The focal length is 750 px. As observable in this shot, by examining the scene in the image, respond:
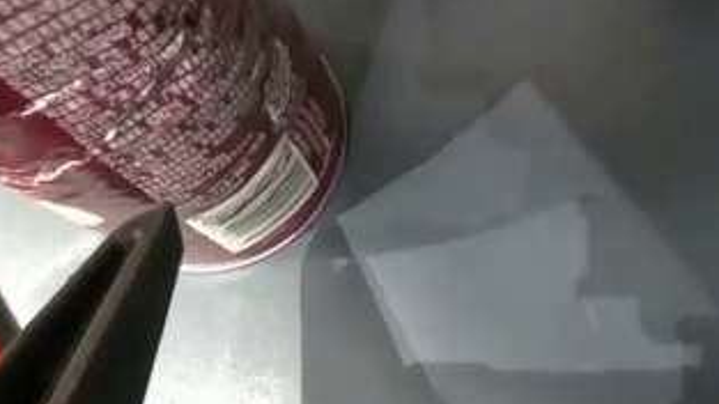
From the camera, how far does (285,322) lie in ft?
0.626

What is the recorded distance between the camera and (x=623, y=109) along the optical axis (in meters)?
0.197

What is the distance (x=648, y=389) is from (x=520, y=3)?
0.108 meters

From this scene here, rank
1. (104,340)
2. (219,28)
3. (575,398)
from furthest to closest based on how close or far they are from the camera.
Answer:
1. (575,398)
2. (219,28)
3. (104,340)

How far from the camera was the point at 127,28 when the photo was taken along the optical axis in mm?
110

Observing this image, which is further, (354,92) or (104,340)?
(354,92)

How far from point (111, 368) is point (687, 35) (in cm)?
17.2

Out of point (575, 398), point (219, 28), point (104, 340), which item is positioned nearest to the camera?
point (104, 340)

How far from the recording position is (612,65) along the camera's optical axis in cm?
20.1

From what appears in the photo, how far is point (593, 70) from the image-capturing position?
201mm

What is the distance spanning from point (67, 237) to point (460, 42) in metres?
0.115

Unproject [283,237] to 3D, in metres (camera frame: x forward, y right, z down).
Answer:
(0.192, -0.019, 0.009)

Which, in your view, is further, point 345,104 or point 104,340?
point 345,104

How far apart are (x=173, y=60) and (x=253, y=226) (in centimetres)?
6.4

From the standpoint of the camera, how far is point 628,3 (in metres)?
0.206

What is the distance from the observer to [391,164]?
0.200 meters

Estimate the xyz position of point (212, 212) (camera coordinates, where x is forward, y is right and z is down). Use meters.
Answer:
(0.162, -0.031, 0.002)

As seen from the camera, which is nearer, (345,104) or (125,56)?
(125,56)

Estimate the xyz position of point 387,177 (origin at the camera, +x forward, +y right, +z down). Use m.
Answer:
(0.199, 0.007, -0.006)

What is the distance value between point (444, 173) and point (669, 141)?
6.0cm

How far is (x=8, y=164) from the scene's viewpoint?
4.88 inches

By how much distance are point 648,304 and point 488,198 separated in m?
0.048

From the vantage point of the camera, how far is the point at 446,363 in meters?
0.184
